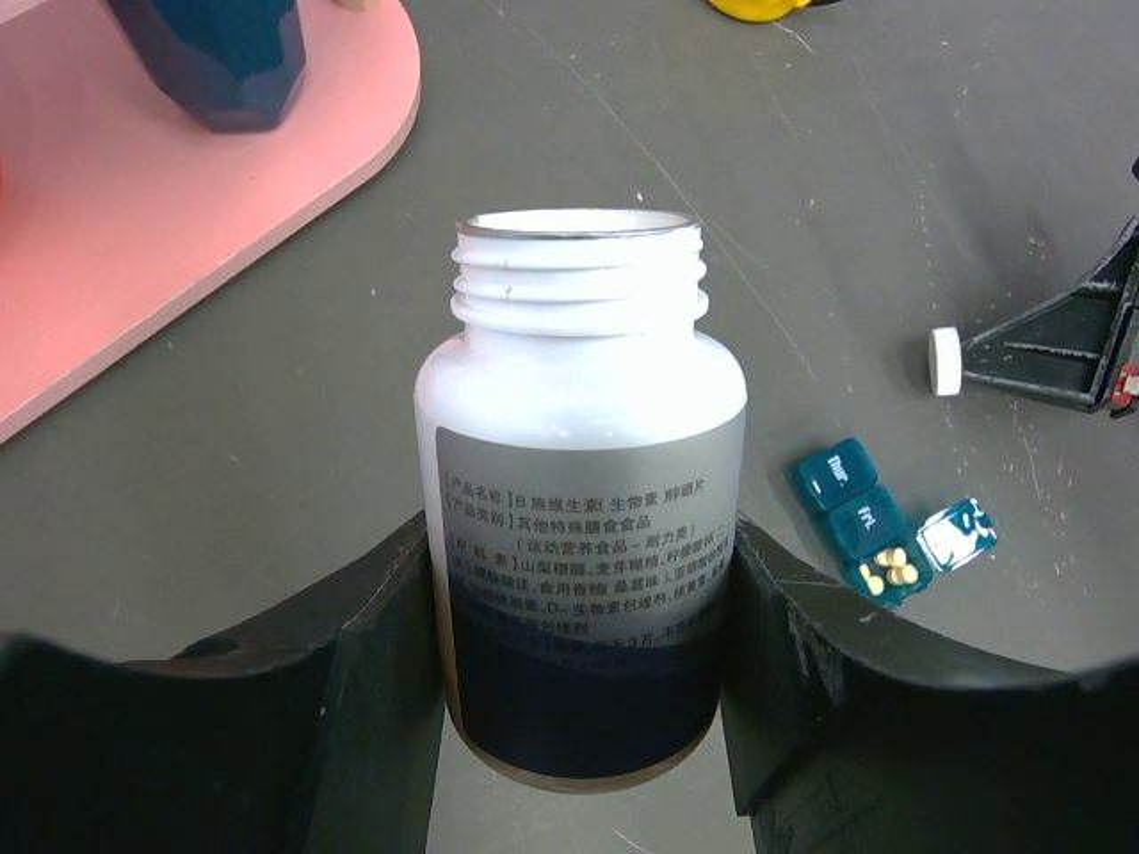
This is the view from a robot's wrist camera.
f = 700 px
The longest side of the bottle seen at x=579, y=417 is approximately 0.090 m.
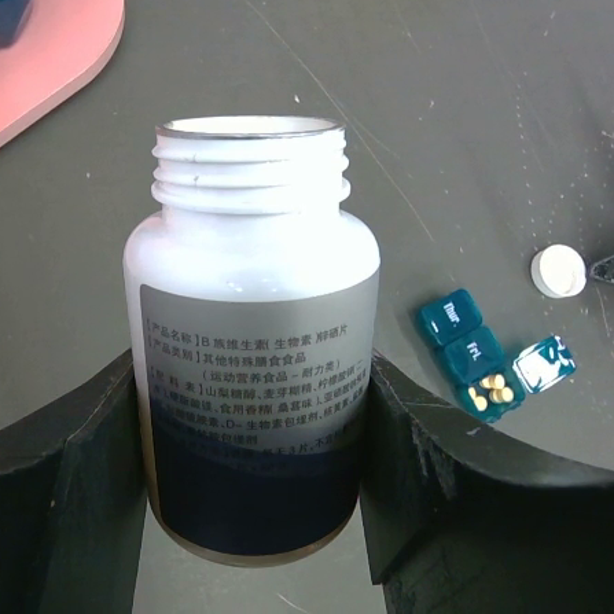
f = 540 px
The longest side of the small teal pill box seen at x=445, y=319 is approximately 0.043 m.
